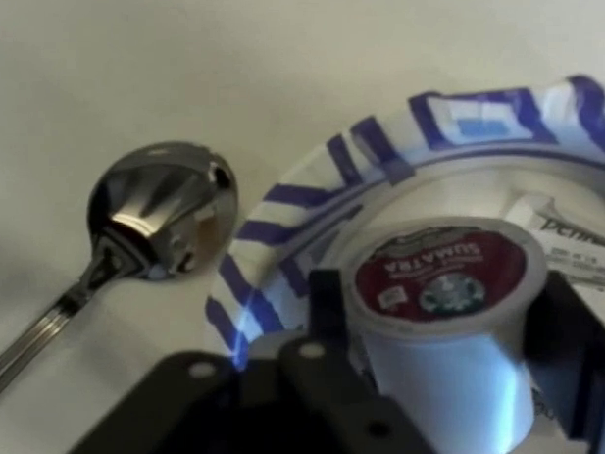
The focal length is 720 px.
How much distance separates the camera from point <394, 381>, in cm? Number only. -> 16.0
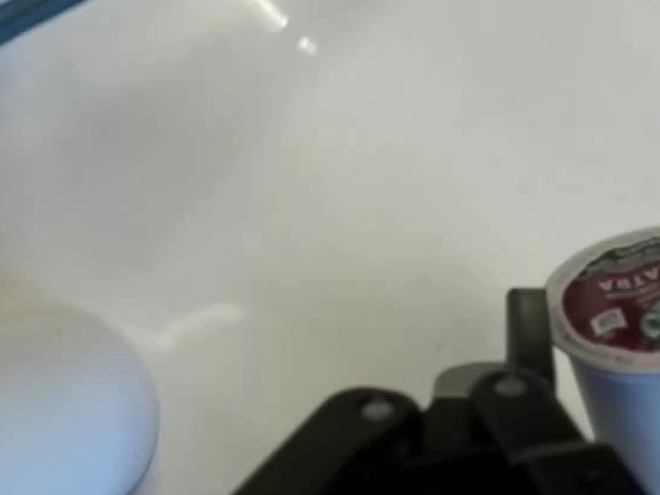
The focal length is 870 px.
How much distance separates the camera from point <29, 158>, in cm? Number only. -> 32.3
